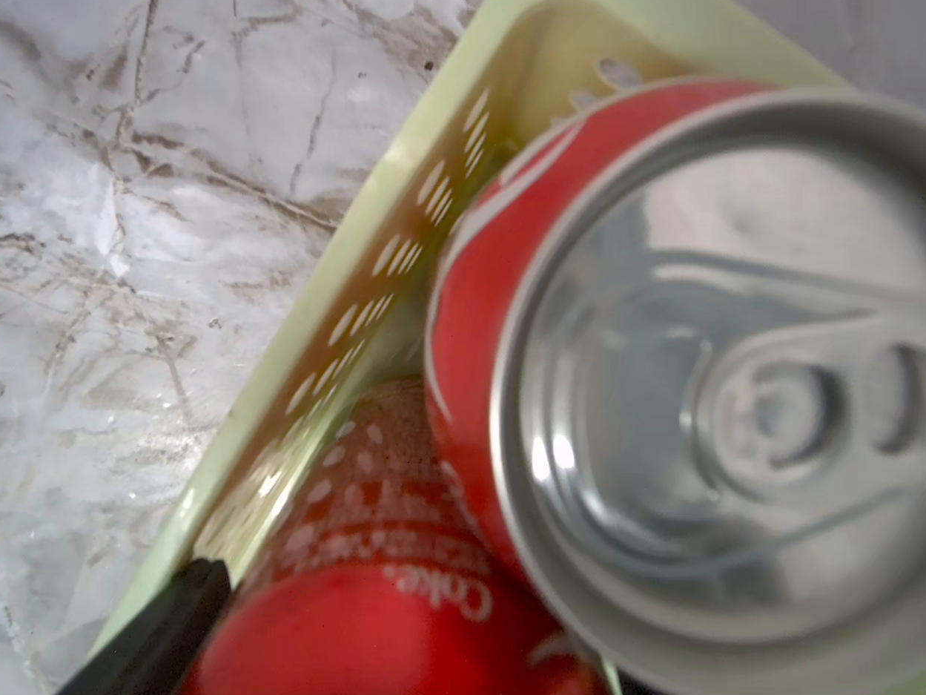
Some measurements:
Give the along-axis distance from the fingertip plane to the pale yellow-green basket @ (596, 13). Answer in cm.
2.6 cm.
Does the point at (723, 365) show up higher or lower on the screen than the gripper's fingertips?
Higher.
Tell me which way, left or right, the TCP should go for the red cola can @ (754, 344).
Right.
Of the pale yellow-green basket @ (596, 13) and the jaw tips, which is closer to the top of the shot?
The pale yellow-green basket @ (596, 13).
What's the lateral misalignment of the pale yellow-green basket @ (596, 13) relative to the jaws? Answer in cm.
Right by 2.7 cm.
